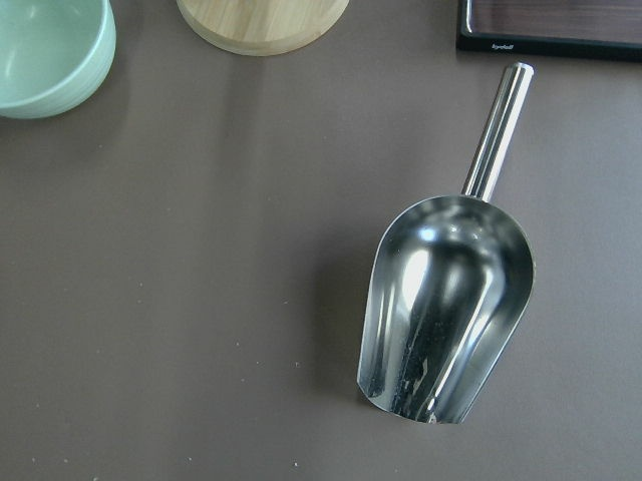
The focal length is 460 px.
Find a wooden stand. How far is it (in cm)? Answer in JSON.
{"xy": [246, 27], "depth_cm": 36.5}
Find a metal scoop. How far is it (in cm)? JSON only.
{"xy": [453, 273], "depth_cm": 30.3}
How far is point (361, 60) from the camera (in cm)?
36.6
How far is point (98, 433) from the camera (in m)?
0.313
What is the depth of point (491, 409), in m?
0.304
